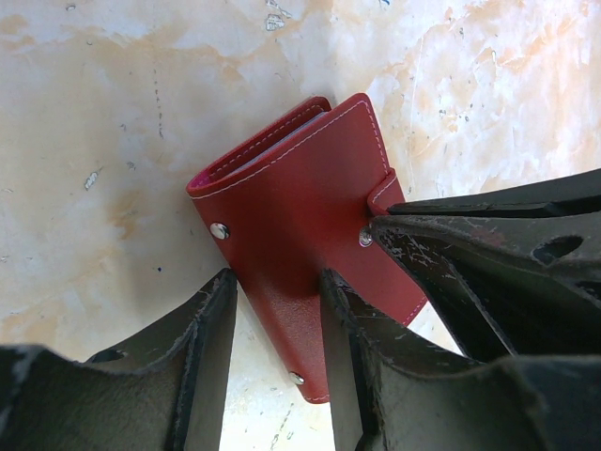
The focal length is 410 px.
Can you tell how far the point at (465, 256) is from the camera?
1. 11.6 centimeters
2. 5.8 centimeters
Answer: 1
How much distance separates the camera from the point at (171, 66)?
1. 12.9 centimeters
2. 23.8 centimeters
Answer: 1
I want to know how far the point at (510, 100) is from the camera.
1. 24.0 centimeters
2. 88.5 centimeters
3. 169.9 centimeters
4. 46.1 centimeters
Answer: 1
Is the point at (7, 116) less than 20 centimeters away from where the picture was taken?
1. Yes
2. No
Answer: 1
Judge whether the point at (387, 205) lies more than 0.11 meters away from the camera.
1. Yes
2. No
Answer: 1
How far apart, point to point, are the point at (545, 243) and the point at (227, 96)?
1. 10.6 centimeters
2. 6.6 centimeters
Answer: 1
